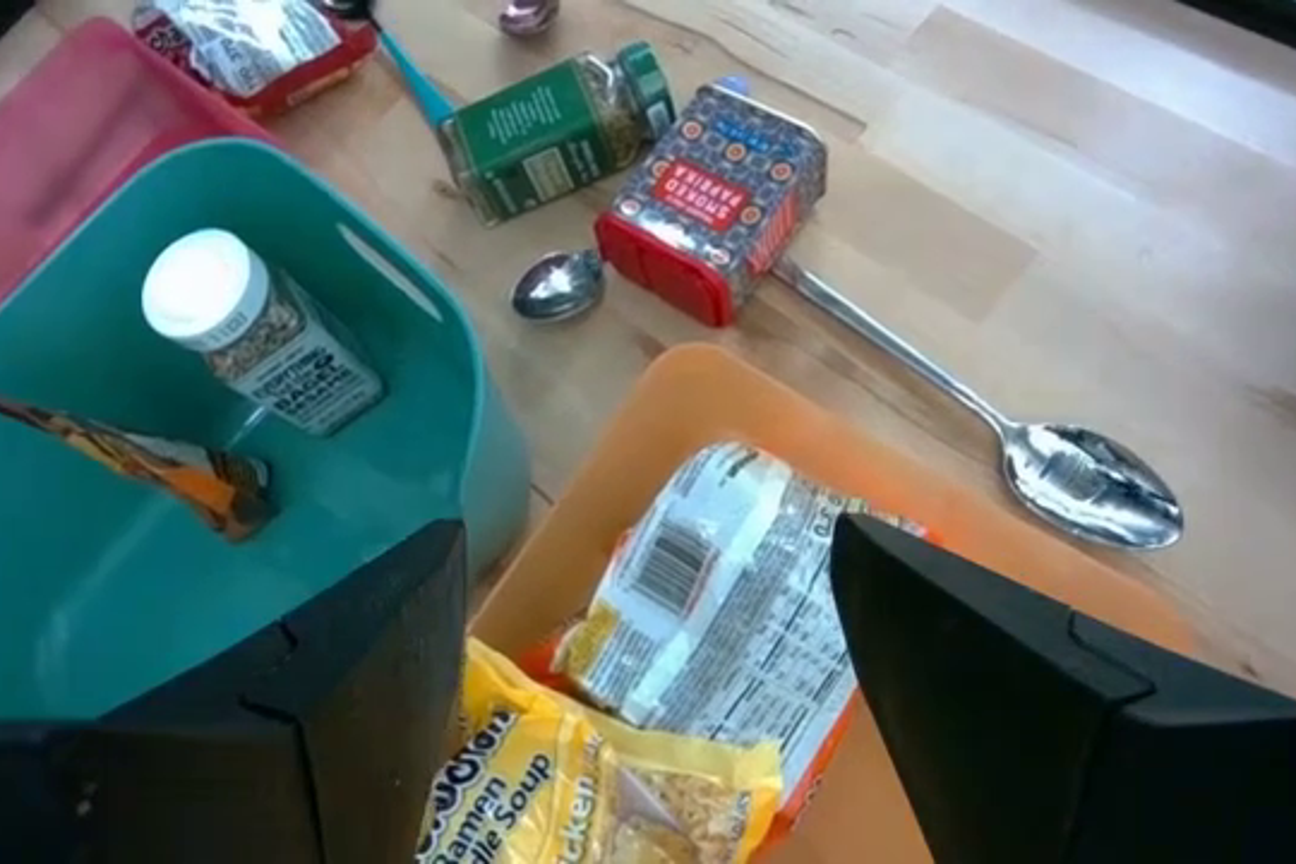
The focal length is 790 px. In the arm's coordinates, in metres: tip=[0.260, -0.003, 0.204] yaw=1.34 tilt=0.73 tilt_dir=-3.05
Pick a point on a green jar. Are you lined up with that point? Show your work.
Green jar: pixel (550, 121)
Where the gripper would land if lowered straight down: (761, 636)
Error right in the image ~ -0.078 m
Error up in the image ~ 0.228 m
Image right, in the arm's axes = (cos(yaw), sin(yaw)) = (cos(1.34), sin(1.34)) = (0.229, 0.973)
Image up, in the arm's axes = (-sin(yaw), cos(yaw)) = (-0.973, 0.229)
Move = error right * image right + error up * image up = -0.078 * (0.229, 0.973) + 0.228 * (-0.973, 0.229) = (-0.240, -0.024) m
Target = tip + move = (0.260, -0.003) + (-0.240, -0.024) = (0.020, -0.027) m
Length of the move = sqrt((-0.240)**2 + (-0.024)**2) = 0.241 m
Lined up (within 0.02 m)? 0.241 >= 0.02, so no
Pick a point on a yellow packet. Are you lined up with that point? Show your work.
Yellow packet: pixel (553, 781)
Where the gripper would land if lowered straight down: (761, 636)
Error right in the image ~ -0.073 m
Error up in the image ~ -0.047 m
Image right, in the arm's axes = (cos(yaw), sin(yaw)) = (cos(1.34), sin(1.34)) = (0.229, 0.973)
Image up, in the arm's axes = (-sin(yaw), cos(yaw)) = (-0.973, 0.229)
Move = error right * image right + error up * image up = -0.073 * (0.229, 0.973) + (-0.047) * (-0.973, 0.229) = (0.029, -0.082) m
Target = tip + move = (0.260, -0.003) + (0.029, -0.082) = (0.289, -0.085) m
Length of the move = sqrt(0.029**2 + (-0.082)**2) = 0.087 m
Lined up (within 0.02 m)? 0.087 >= 0.02, so no
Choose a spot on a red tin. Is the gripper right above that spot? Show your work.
Red tin: pixel (714, 195)
Where the gripper would land if lowered straight down: (761, 636)
Error right in the image ~ -0.008 m
Error up in the image ~ 0.177 m
Image right, in the arm's axes = (cos(yaw), sin(yaw)) = (cos(1.34), sin(1.34)) = (0.229, 0.973)
Image up, in the arm's axes = (-sin(yaw), cos(yaw)) = (-0.973, 0.229)
Move = error right * image right + error up * image up = -0.008 * (0.229, 0.973) + 0.177 * (-0.973, 0.229) = (-0.174, 0.033) m
Target = tip + move = (0.260, -0.003) + (-0.174, 0.033) = (0.086, 0.030) m
Length of the move = sqrt((-0.174)**2 + 0.033**2) = 0.177 m
Lined up (within 0.02 m)? 0.177 >= 0.02, so no
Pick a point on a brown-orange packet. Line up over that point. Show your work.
Brown-orange packet: pixel (164, 469)
Where the gripper would land if lowered straight down: (761, 636)
Error right in the image ~ -0.216 m
Error up in the image ~ 0.063 m
Image right, in the arm's axes = (cos(yaw), sin(yaw)) = (cos(1.34), sin(1.34)) = (0.229, 0.973)
Image up, in the arm's axes = (-sin(yaw), cos(yaw)) = (-0.973, 0.229)
Move = error right * image right + error up * image up = -0.216 * (0.229, 0.973) + 0.063 * (-0.973, 0.229) = (-0.111, -0.196) m
Target = tip + move = (0.260, -0.003) + (-0.111, -0.196) = (0.149, -0.199) m
Length of the move = sqrt((-0.111)**2 + (-0.196)**2) = 0.225 m
Lined up before the move (within 0.02 m)? 0.225 >= 0.02, so no
